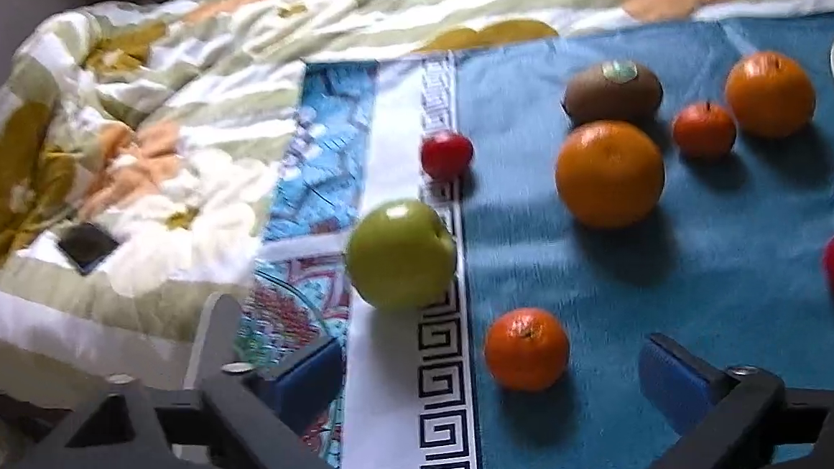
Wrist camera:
how far between the green apple at (401, 253) and the dark phone at (85, 246)
Answer in m.
Answer: 0.715 m
Ignore everything else; how wide is the green apple at (401, 253) (m)?
Answer: 0.055 m
